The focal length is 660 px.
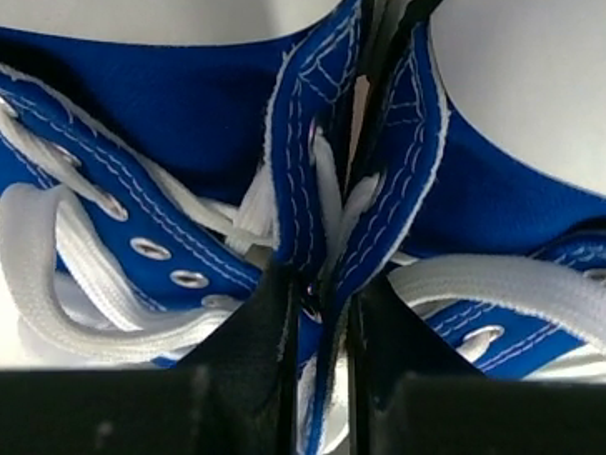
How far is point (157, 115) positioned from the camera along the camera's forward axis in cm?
10.6

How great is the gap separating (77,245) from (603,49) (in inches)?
4.35

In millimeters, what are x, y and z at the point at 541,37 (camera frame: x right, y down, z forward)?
(32, -25, 83)

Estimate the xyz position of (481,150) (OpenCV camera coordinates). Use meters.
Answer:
(0.028, -0.012, 0.099)

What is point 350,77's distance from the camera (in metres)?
0.102

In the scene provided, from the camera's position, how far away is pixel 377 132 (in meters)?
0.110

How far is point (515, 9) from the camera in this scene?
8.2 cm

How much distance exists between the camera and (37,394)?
3.5 cm

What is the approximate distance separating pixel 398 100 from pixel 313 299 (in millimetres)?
39

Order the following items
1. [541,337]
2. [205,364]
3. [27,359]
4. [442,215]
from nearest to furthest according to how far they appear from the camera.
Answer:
[205,364], [442,215], [541,337], [27,359]

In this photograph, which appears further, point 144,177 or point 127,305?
point 127,305

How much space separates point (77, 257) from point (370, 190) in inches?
2.74

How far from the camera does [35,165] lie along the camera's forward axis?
0.409 ft

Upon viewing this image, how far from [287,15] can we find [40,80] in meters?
0.044

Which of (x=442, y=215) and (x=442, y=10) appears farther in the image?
(x=442, y=215)

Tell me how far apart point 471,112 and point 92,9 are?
56mm

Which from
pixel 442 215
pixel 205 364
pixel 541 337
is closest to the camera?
pixel 205 364

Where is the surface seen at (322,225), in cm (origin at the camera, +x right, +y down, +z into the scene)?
(0.3, 0.0, 11.8)

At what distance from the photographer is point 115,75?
0.330 feet

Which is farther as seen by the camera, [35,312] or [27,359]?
[27,359]

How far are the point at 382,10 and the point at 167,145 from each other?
0.043 metres

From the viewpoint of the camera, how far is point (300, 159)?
0.107 m

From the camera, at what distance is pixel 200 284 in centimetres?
14.4
